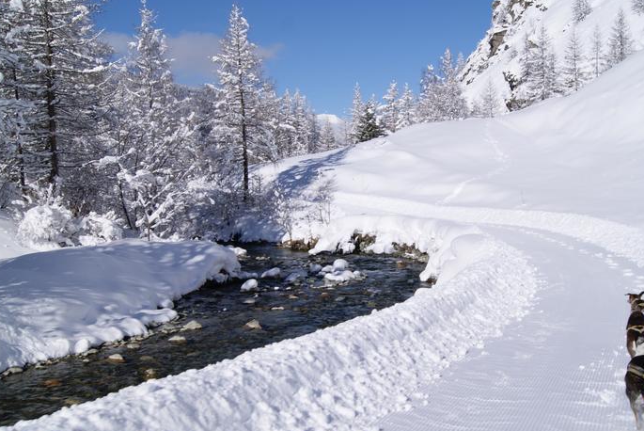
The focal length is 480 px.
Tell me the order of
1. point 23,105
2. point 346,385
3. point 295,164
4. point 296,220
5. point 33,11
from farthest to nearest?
point 295,164, point 296,220, point 33,11, point 23,105, point 346,385

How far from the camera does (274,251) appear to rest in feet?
88.8

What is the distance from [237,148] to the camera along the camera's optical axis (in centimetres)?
3369

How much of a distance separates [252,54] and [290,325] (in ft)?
83.3

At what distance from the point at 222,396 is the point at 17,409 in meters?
5.18

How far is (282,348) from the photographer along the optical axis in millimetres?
6574

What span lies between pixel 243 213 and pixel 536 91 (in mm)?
50620

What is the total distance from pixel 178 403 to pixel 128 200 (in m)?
20.7

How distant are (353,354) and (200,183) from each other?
65.8 ft

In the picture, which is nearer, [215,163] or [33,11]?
[33,11]

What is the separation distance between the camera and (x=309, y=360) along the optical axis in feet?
20.3

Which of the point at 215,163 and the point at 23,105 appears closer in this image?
the point at 23,105

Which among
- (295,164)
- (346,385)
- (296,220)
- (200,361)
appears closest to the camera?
(346,385)

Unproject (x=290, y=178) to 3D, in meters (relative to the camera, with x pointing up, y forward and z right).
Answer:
(3.06, 39.93, -2.61)

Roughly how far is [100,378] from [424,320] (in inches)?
249

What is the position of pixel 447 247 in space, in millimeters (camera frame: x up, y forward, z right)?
(-1236, 18511, 4931)

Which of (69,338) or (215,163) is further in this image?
(215,163)

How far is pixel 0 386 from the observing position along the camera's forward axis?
30.1 feet

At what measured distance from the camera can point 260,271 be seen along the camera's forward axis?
2071 cm

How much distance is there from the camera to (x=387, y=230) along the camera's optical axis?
85.2ft

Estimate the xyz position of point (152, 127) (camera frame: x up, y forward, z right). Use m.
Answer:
(4.24, 23.54, -8.15)

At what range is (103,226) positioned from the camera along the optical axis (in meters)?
19.3

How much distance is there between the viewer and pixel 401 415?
5.36 m
